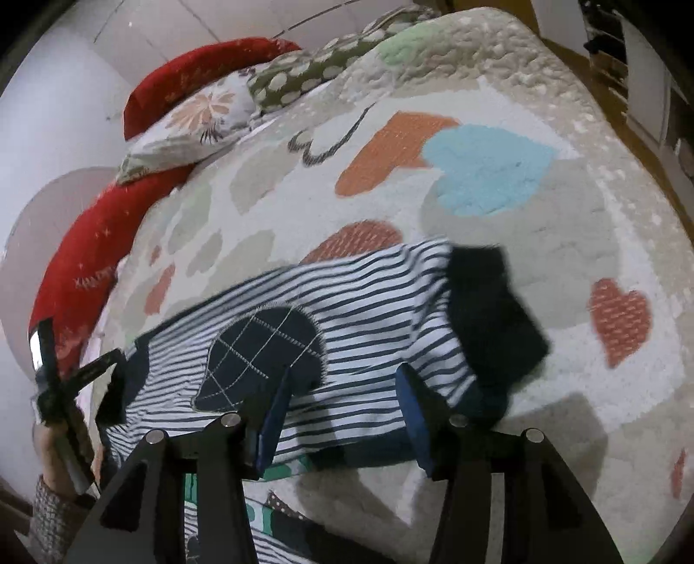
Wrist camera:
In this image, is the surface at (403,421) over 27 cm away from the camera? Write 1 for yes and 0 for no.

0

Which is the more distant of the surface at (148,200) and the pants at (369,304)?

the surface at (148,200)

Find the depth of the bedspread at (564,243).

10 cm

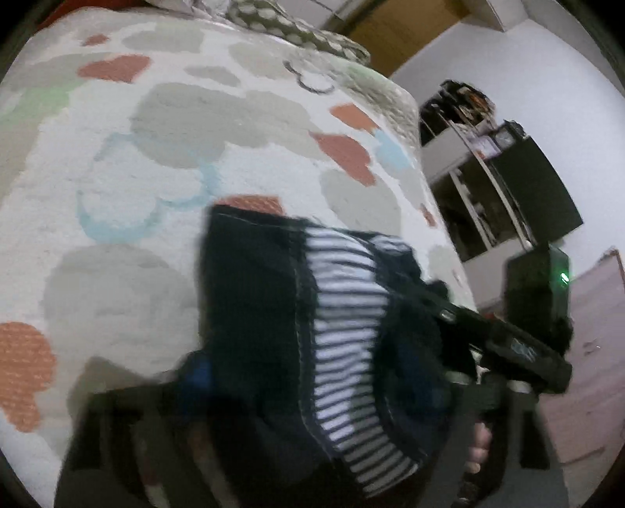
In this image, is the heart-patterned bedspread at (117,164) over 5 cm away from the camera? Write 1 for yes and 0 for no.

1

Which is the more distant of the surface at (177,267) and the surface at (485,248)?

the surface at (485,248)

Find the depth of the dark navy pants at (254,313).

10 cm

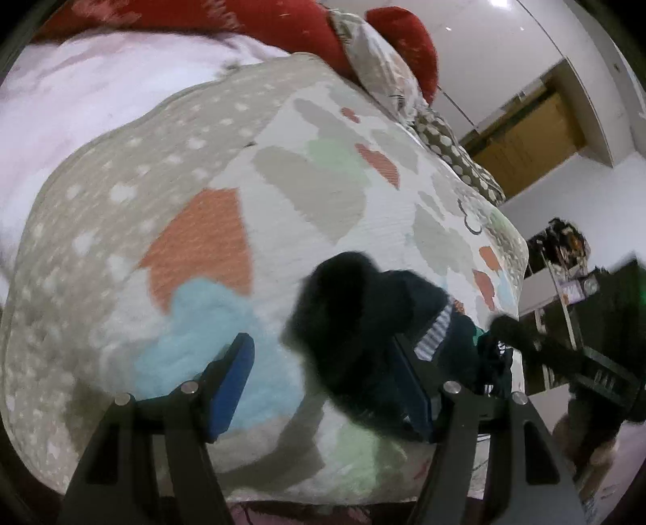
In this image, is the patterned pillow at (375,64) over 30 cm away from the camera? Write 1 for yes and 0 for no.

1

Which is the more distant of the surface at (126,229) and the surface at (481,217)?

the surface at (481,217)

Find the depth of the surface at (145,381).

9 cm

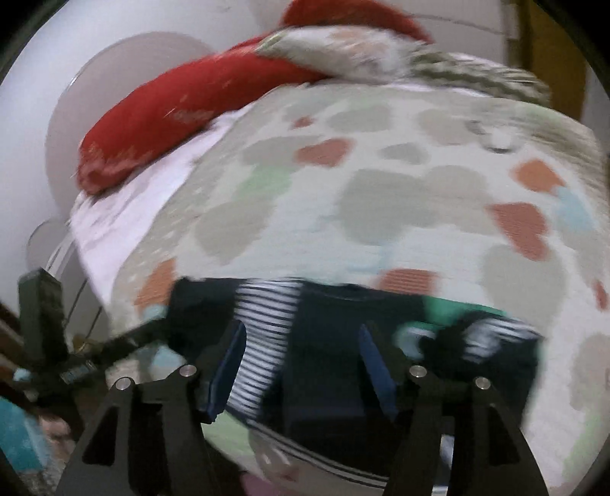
In this image, is the surface at (357,226) over 60 cm away from the camera? Write 1 for yes and 0 for no.

0

Which is the more distant of the surface at (164,220) and the surface at (324,236)?

the surface at (164,220)

Find the depth of the surface at (283,169).

35 cm

